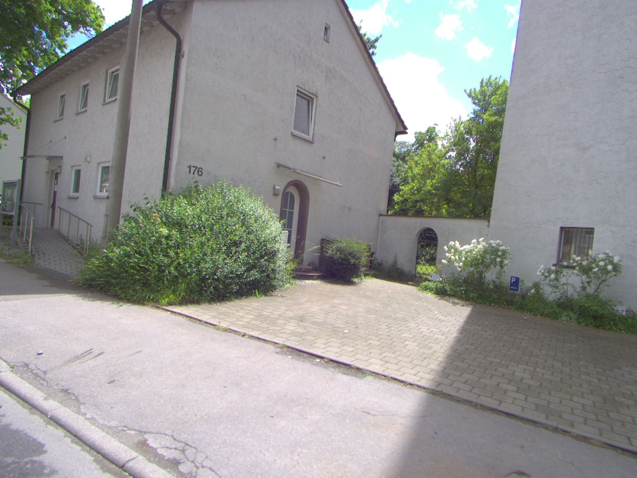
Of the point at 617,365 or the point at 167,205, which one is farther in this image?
the point at 167,205

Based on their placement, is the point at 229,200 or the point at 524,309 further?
the point at 524,309

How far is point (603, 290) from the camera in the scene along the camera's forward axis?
9.07 metres

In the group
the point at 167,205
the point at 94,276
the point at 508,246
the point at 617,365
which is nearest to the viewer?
the point at 617,365

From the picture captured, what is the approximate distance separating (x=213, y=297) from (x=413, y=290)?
644cm

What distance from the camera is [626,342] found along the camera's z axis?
7.24 metres

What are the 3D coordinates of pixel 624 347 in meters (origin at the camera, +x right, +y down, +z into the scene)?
(5.46, 1.86, 6.81)

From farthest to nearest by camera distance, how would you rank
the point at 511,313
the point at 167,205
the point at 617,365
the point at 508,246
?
the point at 508,246 > the point at 511,313 > the point at 167,205 > the point at 617,365

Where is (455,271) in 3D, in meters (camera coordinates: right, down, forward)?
(4.60, 1.06, 13.05)

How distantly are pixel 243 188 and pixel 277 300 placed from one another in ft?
8.10

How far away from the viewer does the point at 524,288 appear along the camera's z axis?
1122 centimetres

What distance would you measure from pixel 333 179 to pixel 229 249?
6.27 meters

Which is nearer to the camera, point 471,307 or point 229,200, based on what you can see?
point 229,200

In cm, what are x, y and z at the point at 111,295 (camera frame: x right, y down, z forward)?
(-353, 93, 679)

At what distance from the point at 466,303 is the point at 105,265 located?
8206 mm

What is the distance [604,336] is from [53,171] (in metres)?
17.8

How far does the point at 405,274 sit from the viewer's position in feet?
47.0

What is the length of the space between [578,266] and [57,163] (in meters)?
17.1

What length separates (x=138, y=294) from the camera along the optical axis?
6.55 metres

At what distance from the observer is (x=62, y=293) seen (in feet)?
21.6

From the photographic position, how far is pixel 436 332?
6461mm

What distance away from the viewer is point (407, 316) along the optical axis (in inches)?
294

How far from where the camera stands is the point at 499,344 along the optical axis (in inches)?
238
